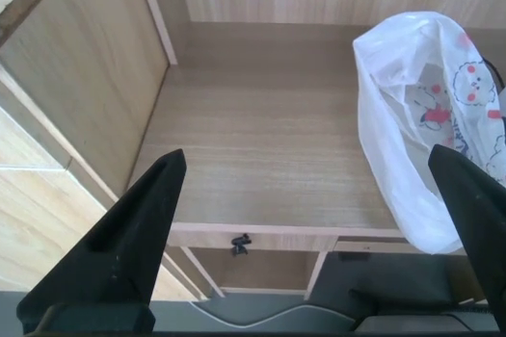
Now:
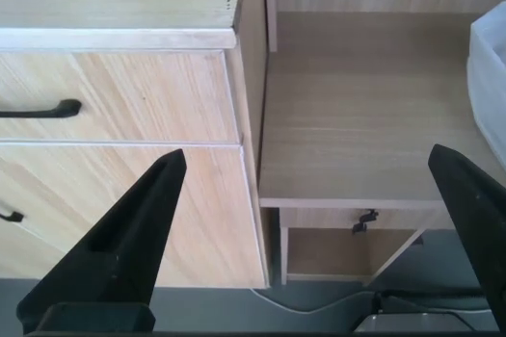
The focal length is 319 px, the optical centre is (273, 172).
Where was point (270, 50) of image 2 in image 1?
[170, 62]
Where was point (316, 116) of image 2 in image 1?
[199, 134]
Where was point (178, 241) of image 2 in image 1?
hidden
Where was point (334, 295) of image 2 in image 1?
[274, 308]
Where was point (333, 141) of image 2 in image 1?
[210, 160]
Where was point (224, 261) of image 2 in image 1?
hidden
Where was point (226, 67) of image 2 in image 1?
out of view
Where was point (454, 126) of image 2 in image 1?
[341, 146]
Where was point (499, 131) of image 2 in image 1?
[372, 154]
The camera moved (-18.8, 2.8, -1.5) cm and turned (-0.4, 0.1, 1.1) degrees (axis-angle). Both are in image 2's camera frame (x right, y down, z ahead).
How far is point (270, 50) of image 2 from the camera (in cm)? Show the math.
Match in image 1: (170, 62)
Lens distortion: small
With the camera's turn undone = (170, 62) rotated by (0.4, -0.1, -1.1) degrees = (167, 61)
Parallax in x = 167 − 270 = -103 px
Pixels from centre = 167 − 273 = -106 px
Depth = (focal length × move right − pixels from centre × move ahead) / parallax = (319 × (-18.8) − (-106) × (-1.5)) / (-103) = (-5997.2 − 159) / (-103) = -6156.2 / (-103) = 59.8 cm
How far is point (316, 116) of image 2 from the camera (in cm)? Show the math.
Match in image 1: (199, 134)
Lens distortion: small
With the camera's turn undone = (199, 134) rotated by (0.4, -0.1, -1.1) degrees = (198, 133)
Parallax in x = 198 − 316 = -118 px
Pixels from centre = 198 − 273 = -75 px
Depth = (focal length × move right − pixels from centre × move ahead) / parallax = (319 × (-18.8) − (-75) × (-1.5)) / (-118) = (-5997.2 − 112.5) / (-118) = -6109.7 / (-118) = 51.8 cm
